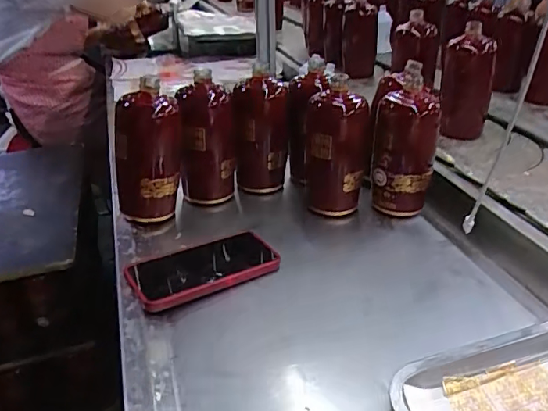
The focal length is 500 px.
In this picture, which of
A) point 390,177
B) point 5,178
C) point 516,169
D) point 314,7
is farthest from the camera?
point 314,7

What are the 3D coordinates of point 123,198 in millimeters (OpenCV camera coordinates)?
(-206, -10, 687)

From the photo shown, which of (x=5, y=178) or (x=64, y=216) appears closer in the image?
(x=64, y=216)

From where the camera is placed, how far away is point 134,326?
0.511m

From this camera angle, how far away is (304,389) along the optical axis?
1.462ft

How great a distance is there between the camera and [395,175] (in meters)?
0.687

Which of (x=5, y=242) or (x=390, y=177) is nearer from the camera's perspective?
(x=390, y=177)

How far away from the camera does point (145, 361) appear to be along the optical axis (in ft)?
1.531

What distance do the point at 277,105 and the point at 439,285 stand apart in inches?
14.46

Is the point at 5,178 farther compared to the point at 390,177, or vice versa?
the point at 5,178

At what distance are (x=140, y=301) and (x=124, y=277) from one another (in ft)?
0.150

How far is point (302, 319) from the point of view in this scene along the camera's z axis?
0.520 metres

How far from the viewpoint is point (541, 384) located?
433 mm

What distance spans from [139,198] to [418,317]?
0.385m

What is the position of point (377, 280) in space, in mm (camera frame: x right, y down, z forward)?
(121, 87, 584)

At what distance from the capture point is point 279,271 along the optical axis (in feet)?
1.958

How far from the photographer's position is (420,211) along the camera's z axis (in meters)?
0.742

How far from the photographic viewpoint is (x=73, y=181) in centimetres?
119.2

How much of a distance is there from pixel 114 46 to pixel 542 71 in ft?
3.995

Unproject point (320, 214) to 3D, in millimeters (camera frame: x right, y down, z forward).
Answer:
(67, 13, 720)

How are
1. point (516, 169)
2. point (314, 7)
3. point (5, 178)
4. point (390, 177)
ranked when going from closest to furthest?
1. point (390, 177)
2. point (516, 169)
3. point (5, 178)
4. point (314, 7)

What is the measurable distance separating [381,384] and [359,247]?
23.8cm

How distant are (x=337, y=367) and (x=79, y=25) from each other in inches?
55.87
